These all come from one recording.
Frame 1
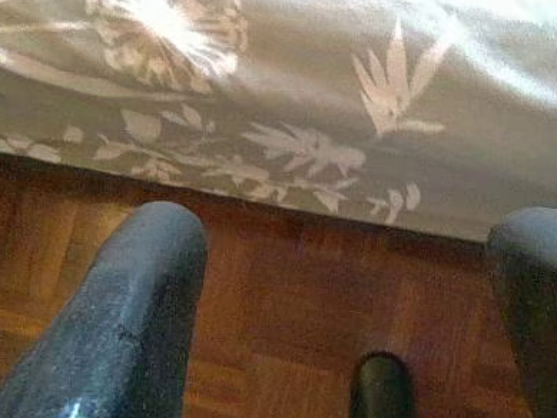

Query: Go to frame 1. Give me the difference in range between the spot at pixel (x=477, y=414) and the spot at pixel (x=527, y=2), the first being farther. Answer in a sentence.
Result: It's 0.378 m farther away.
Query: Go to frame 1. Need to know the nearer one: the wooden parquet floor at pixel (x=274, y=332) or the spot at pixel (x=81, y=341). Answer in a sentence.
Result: The closer one is the spot at pixel (x=81, y=341).
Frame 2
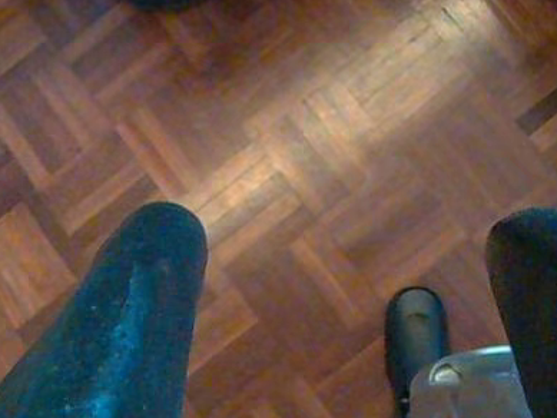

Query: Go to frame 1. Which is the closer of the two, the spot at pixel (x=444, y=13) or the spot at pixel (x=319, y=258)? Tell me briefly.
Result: Closer: the spot at pixel (x=444, y=13)
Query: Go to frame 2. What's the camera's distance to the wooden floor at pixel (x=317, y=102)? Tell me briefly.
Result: 0.672 m, roughly.
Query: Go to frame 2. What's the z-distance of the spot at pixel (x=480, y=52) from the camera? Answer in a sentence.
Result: That's 0.650 m.
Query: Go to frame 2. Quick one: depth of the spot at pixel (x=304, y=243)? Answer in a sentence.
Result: That's 0.659 m.
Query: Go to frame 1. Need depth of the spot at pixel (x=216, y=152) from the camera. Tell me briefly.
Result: 0.410 m.
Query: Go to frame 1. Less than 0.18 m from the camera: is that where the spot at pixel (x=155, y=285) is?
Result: yes
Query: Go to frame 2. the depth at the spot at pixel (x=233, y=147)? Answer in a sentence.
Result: It's 0.682 m away.
